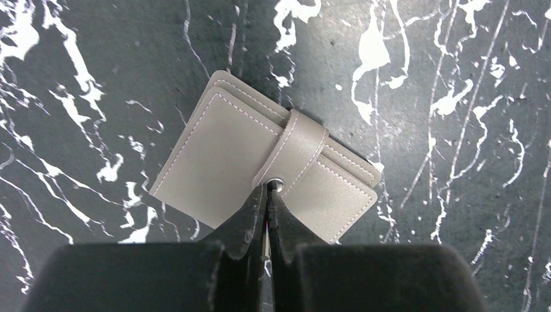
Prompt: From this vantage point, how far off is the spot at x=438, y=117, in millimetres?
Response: Approximately 146 millimetres.

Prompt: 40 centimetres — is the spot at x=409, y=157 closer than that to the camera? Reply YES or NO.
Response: YES

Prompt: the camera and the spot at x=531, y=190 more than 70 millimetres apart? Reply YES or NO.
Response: YES

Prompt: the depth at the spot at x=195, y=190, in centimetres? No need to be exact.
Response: Somewhere near 15 centimetres.

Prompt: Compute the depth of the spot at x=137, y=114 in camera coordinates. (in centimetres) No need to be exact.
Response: 15 centimetres or so.

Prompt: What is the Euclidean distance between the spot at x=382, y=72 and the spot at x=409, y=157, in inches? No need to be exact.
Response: About 2 inches.

